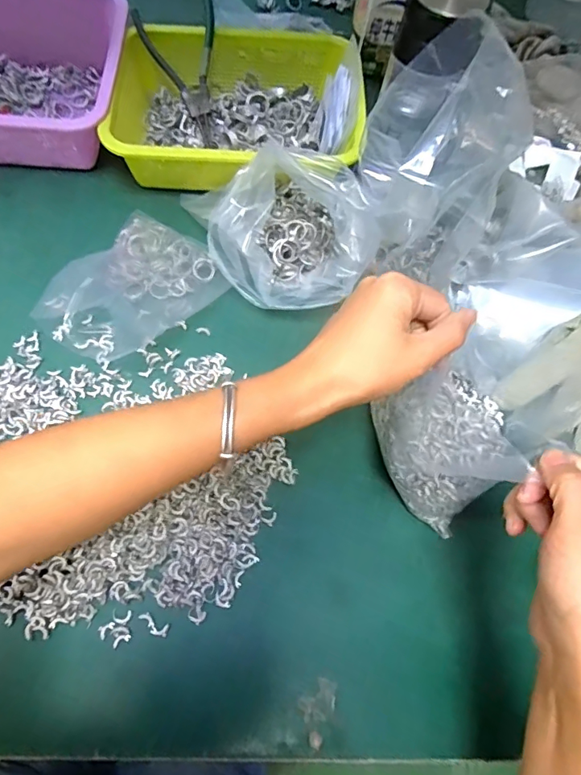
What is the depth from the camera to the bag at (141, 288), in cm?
46.9
